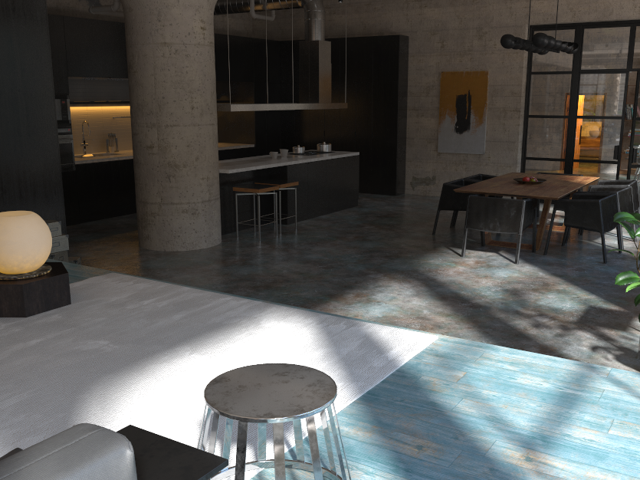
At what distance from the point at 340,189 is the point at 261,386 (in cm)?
931

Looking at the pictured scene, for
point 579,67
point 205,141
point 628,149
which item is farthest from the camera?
point 628,149

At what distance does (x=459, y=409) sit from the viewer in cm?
319

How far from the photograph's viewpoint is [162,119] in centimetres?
825

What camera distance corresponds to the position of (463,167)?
1289cm

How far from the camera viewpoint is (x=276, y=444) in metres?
2.10

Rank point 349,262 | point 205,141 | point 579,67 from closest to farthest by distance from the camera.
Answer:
point 349,262, point 205,141, point 579,67

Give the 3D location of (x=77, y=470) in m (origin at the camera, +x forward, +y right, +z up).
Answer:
(1.43, -0.51, -0.49)

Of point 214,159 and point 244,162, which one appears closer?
point 214,159

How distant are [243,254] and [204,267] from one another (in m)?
0.76

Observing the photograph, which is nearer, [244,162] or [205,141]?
[205,141]

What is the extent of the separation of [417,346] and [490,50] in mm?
9507

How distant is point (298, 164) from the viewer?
408 inches

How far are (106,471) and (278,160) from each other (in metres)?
9.03

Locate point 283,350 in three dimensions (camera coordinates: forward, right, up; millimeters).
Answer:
(3942, -209, -644)

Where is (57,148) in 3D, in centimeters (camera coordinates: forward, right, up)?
(695, -266, 93)

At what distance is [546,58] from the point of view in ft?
39.3

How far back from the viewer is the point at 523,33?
11.9 meters

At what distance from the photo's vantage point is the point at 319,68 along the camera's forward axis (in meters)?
11.1

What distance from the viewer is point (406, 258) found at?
8150mm

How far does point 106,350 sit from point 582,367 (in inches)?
106

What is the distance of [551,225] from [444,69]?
5.49 m

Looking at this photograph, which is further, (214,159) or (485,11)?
(485,11)
